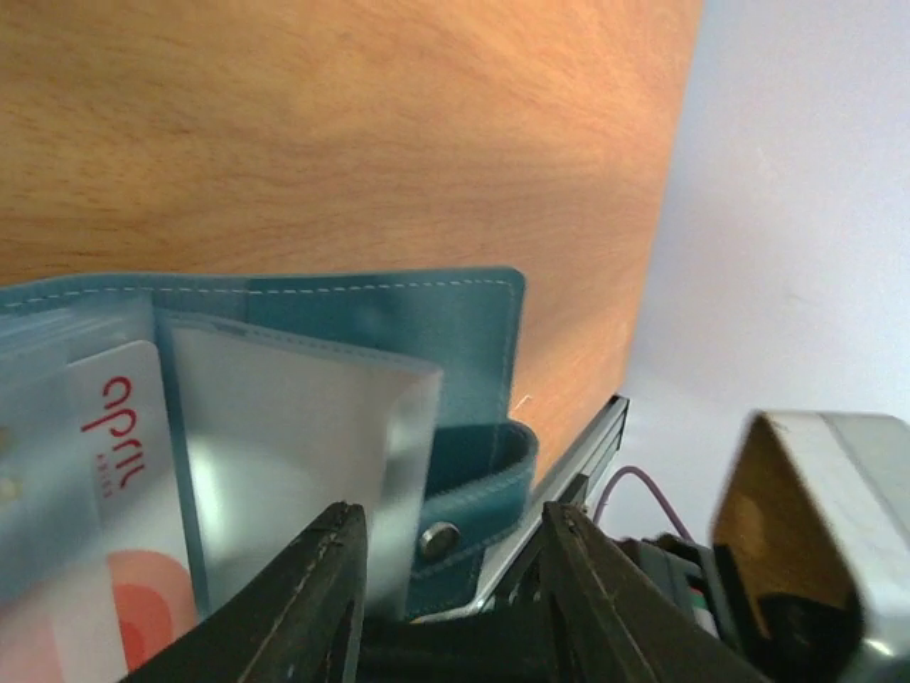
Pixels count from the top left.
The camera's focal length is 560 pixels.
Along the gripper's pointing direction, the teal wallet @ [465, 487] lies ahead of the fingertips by 0.026 m.
